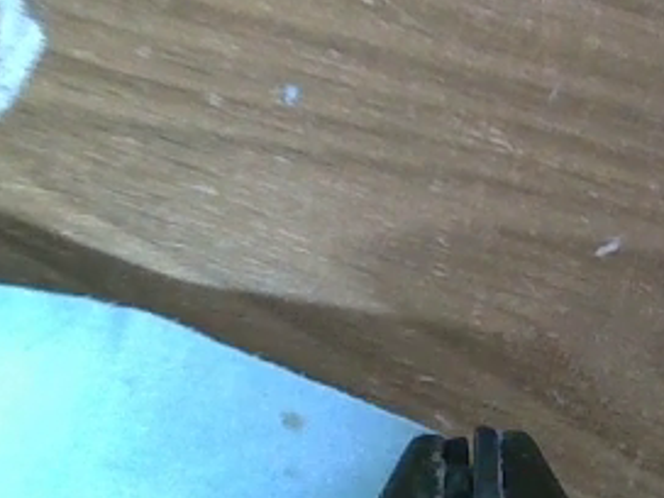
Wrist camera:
the surface at [535, 242] z distance from camera (millimetres) = 104
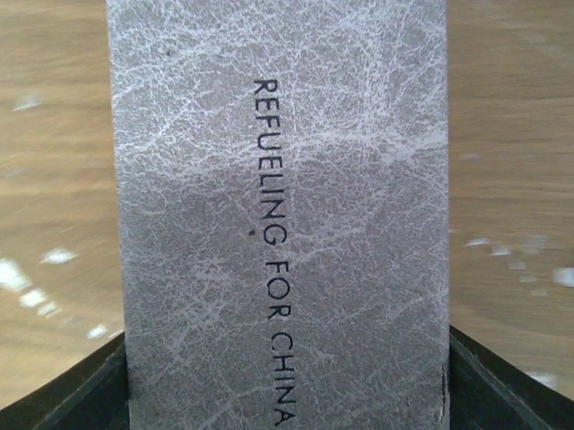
the surface at [457, 94] z distance from camera (millimetres) = 99
